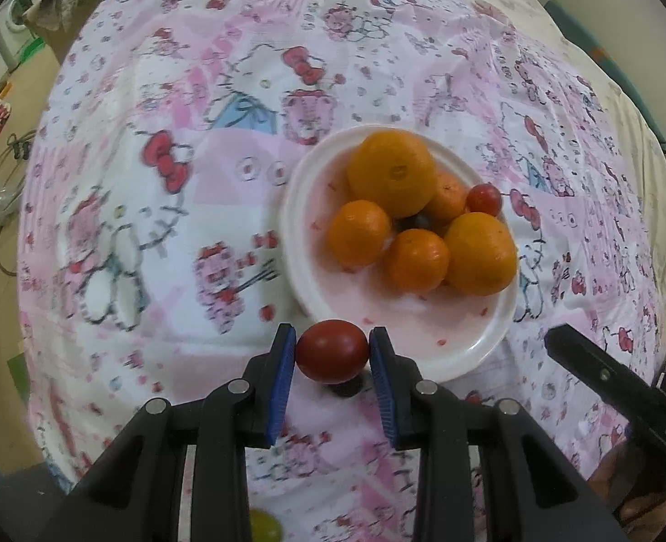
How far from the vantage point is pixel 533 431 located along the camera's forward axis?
0.050 metres

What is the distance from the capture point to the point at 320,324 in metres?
0.123

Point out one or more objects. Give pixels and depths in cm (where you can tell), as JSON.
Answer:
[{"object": "grape", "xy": [264, 529]}, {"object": "tomato", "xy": [332, 356], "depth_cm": 11.4}, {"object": "oranges", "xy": [416, 266], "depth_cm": 16.8}]

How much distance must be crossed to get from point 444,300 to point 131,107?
0.931ft

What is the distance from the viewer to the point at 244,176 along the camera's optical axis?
0.173 meters

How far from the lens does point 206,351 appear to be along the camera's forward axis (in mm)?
147

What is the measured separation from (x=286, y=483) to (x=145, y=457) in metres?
0.133

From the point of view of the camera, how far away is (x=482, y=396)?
188 millimetres

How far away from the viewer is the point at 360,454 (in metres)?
0.160

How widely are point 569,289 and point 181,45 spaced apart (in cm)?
49.5

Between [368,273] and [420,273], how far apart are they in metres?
0.038

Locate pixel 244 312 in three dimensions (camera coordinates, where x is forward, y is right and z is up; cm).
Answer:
(16.2, -5.3, -2.5)

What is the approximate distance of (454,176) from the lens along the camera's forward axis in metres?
0.221

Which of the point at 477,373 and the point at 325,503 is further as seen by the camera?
the point at 477,373

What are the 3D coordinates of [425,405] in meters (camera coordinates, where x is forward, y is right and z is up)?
(0.068, 0.025, -0.037)

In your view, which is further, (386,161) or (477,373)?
(477,373)

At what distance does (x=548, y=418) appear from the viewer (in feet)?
0.611

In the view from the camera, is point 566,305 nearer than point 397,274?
No
